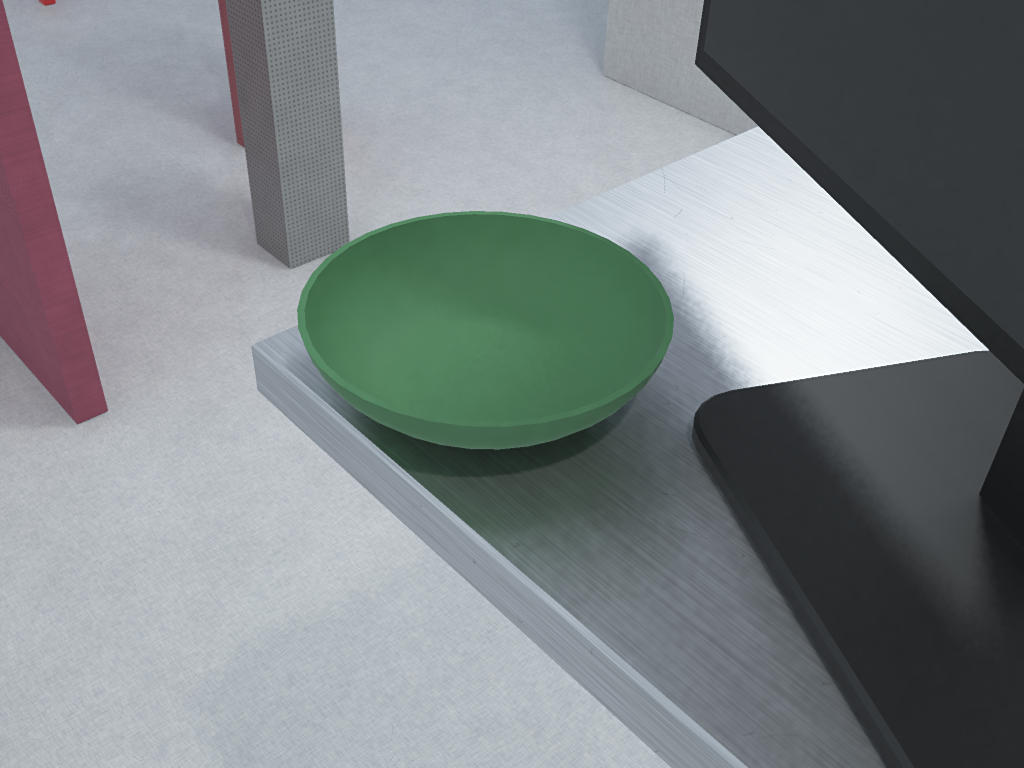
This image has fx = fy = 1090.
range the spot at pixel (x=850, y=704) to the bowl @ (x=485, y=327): 0.230 m
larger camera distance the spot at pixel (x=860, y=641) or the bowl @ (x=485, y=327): The bowl @ (x=485, y=327)
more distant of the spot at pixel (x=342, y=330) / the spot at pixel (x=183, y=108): The spot at pixel (x=183, y=108)
